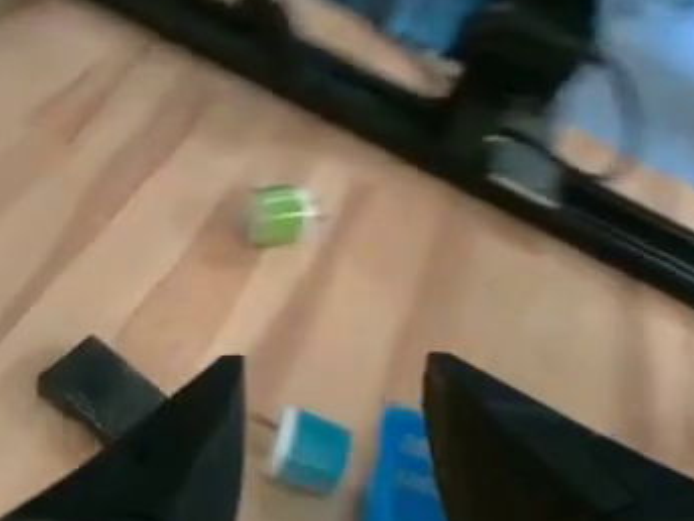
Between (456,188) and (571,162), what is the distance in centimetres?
12.3

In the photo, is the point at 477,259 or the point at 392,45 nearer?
the point at 477,259

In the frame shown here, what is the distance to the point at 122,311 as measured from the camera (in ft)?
1.084

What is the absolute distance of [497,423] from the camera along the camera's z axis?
0.265 feet

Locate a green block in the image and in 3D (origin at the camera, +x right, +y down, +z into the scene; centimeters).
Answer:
(285, 215), at (-3.8, -2.7, 39.4)

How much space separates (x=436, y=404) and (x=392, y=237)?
1.160ft

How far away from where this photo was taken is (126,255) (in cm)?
35.5

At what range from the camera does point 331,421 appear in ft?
1.103

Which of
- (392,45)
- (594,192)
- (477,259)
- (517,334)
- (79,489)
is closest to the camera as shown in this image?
(79,489)

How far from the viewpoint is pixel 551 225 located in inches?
20.32

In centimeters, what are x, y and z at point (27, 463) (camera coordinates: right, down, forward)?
(-13.5, 8.6, 26.4)

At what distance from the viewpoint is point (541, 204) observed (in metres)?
0.511

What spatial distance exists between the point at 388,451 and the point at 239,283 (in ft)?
0.440

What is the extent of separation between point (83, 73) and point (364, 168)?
210mm

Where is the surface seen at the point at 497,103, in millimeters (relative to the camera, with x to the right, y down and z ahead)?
(105, -111, 480)

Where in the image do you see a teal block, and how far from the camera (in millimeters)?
(305,449), 294 millimeters

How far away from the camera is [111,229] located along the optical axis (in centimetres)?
36.5

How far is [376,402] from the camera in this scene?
354 millimetres

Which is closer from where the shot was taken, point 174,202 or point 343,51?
point 174,202

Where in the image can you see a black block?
(103, 388)
